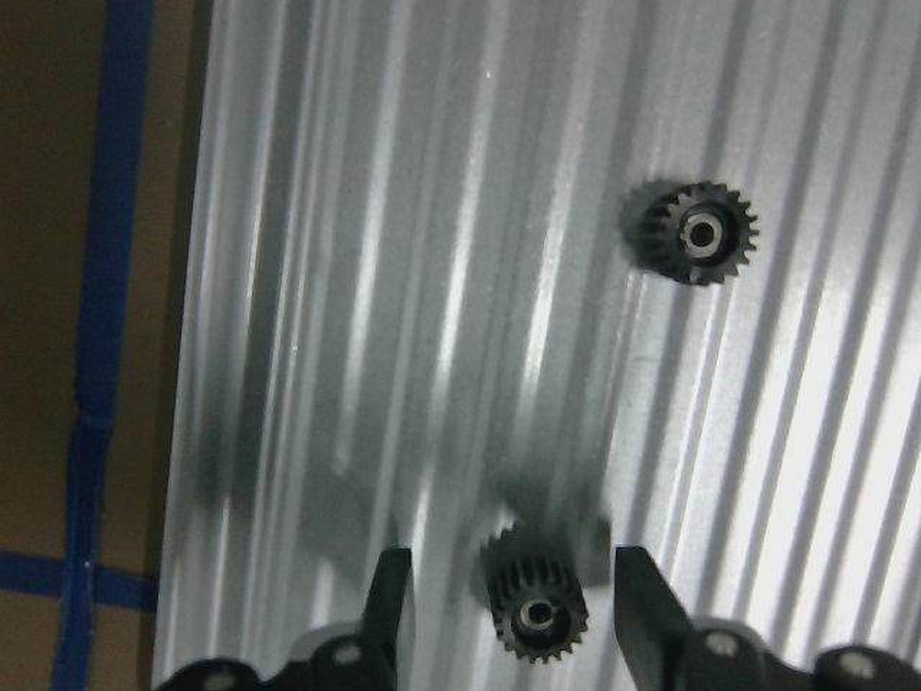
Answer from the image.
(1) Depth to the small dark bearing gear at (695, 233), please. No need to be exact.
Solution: around 6 inches
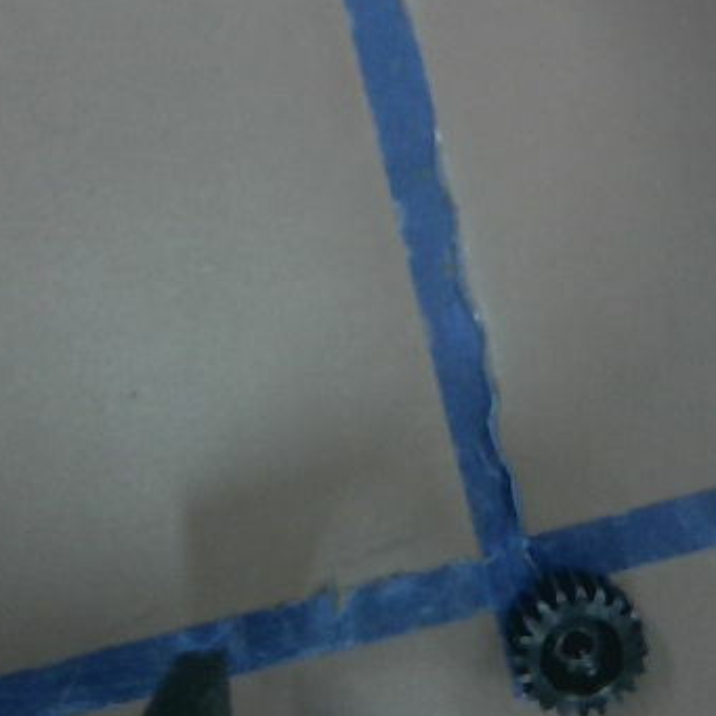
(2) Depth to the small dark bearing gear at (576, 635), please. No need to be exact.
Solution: around 6 inches
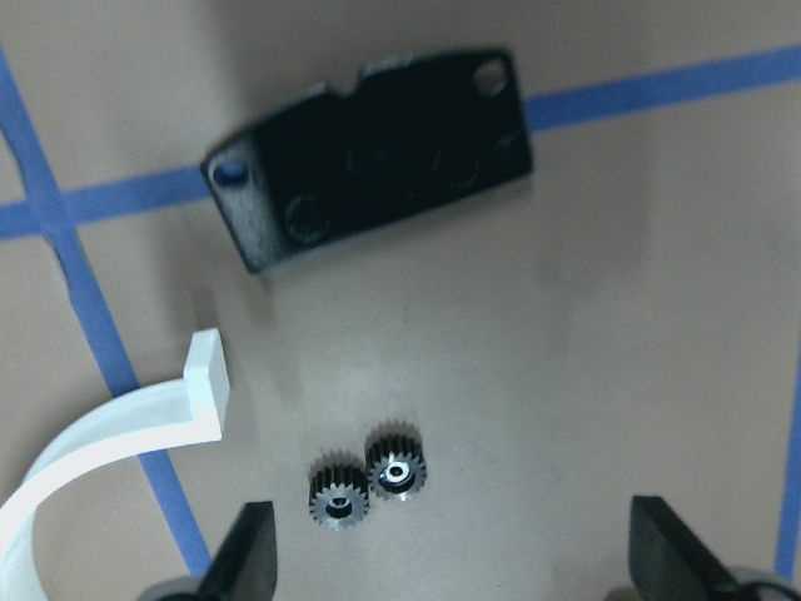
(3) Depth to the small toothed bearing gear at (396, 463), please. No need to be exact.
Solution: around 8 inches
